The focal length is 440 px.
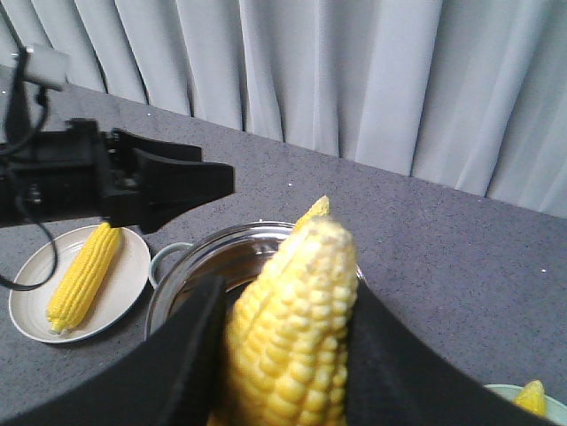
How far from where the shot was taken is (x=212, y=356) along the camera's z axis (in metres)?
0.077

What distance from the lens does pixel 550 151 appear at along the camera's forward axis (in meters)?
0.621

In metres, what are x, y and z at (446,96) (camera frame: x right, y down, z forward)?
(0.237, -0.151, 0.638)

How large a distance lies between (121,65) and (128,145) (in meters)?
0.664

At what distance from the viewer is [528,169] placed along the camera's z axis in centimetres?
65.9

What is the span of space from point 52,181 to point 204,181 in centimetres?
9.4

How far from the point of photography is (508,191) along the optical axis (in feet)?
2.307

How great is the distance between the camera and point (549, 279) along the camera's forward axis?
1.983ft

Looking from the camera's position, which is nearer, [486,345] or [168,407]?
[168,407]

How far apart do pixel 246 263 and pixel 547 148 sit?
1.485 ft

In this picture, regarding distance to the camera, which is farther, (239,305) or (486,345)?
(486,345)

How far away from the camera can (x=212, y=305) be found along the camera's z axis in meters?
0.097

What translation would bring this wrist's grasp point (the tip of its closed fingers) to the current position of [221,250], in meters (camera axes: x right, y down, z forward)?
(-0.072, 0.029, 0.390)

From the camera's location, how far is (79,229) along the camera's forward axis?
698 mm

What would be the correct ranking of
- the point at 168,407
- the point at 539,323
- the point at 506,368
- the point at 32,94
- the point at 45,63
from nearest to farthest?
the point at 168,407, the point at 45,63, the point at 32,94, the point at 506,368, the point at 539,323

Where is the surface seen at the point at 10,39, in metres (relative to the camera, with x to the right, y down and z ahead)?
(-0.671, -0.396, 1.079)

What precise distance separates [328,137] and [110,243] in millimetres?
406

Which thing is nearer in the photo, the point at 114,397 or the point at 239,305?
the point at 114,397

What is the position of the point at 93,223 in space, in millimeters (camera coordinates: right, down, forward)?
(-322, 39, 746)

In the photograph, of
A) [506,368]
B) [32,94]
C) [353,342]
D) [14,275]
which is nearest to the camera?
[353,342]

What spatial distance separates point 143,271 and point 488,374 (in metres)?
0.475

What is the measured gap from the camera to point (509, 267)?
62.4 centimetres

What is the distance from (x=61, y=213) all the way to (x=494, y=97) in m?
0.549

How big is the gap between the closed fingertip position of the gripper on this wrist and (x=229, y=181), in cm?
20.4

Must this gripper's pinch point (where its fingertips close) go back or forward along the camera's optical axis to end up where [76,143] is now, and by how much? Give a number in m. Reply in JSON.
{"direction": "forward", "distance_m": 0.168}

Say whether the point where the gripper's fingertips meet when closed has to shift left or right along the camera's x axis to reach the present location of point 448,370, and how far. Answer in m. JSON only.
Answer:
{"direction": "right", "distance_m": 0.028}

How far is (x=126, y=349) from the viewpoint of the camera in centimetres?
57.6
